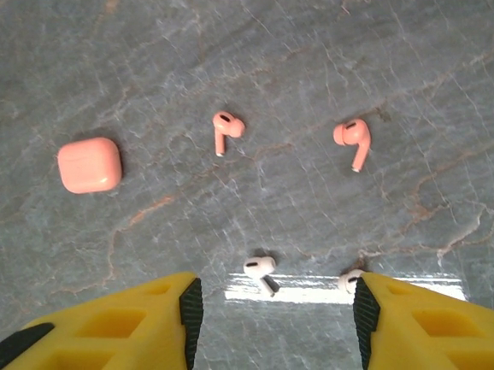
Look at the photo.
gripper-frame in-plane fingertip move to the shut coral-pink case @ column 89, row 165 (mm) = left by 154 and down by 49
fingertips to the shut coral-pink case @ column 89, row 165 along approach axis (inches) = 6.9
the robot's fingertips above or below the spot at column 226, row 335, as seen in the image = above
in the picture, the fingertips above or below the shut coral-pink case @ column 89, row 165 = below
